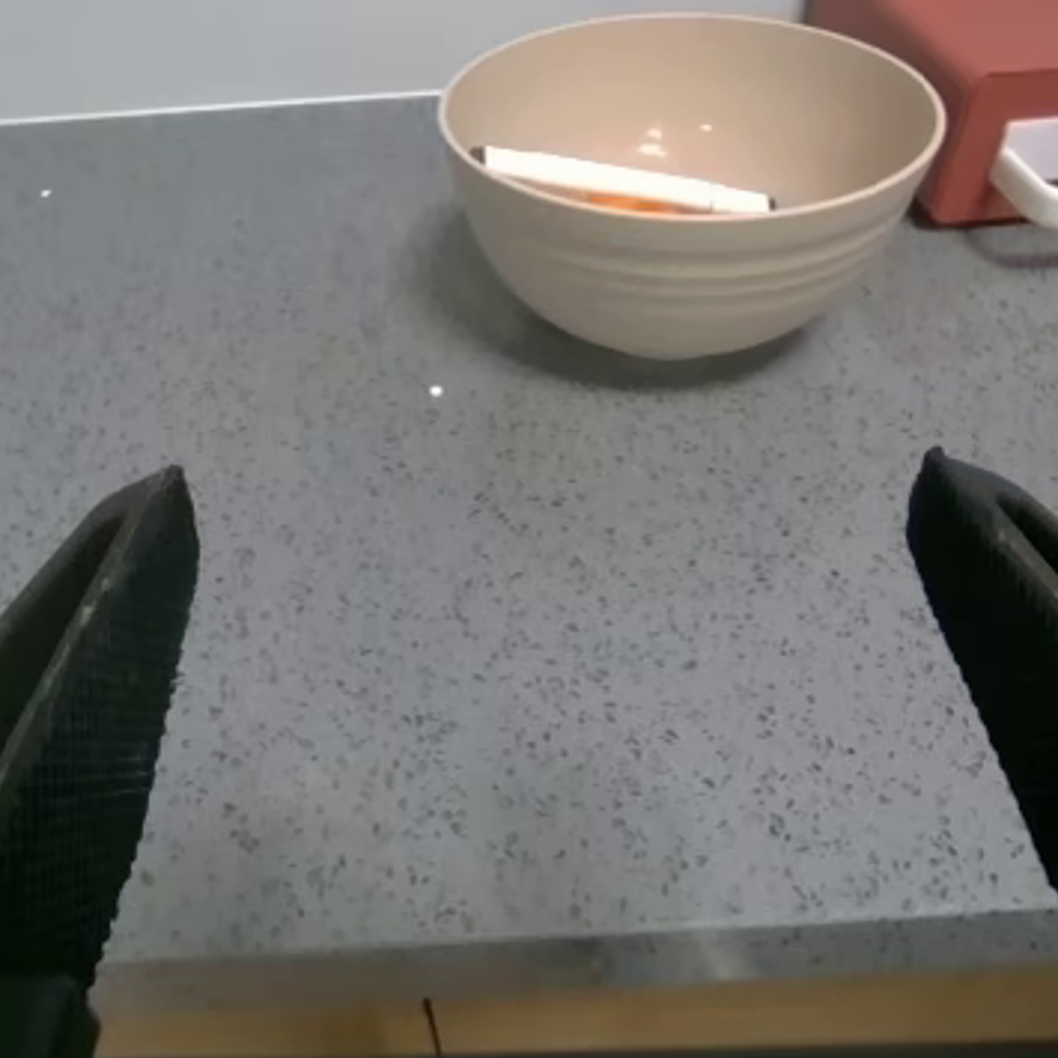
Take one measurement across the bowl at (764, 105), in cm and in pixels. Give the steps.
True size ≈ 16.4 cm
Opposite edges: (457, 186), (916, 186)
Size in pixels = 916 − 457 = 459 px
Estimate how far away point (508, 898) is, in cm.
26.0
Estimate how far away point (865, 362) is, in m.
0.415
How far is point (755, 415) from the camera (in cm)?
39.4
